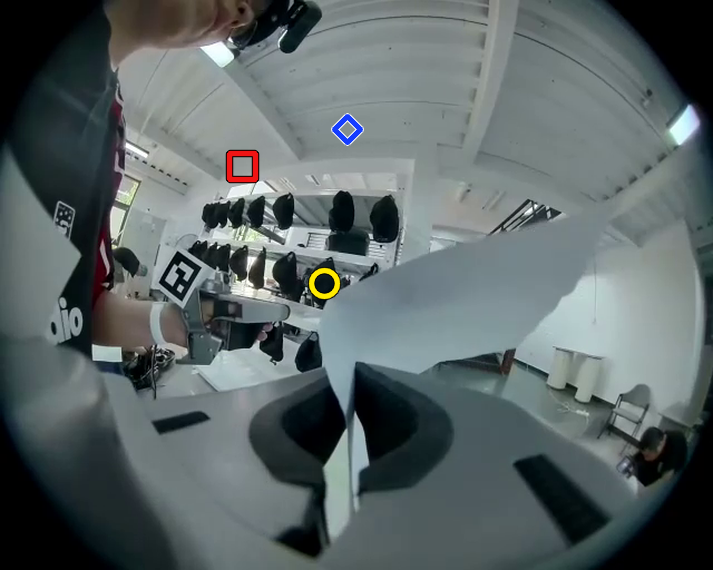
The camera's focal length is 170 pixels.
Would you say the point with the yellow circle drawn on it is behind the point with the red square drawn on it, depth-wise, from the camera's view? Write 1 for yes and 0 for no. 0
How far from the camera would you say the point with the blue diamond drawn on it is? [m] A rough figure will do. About 1.4 m.
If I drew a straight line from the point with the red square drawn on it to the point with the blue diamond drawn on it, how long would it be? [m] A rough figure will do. About 1.9 m.
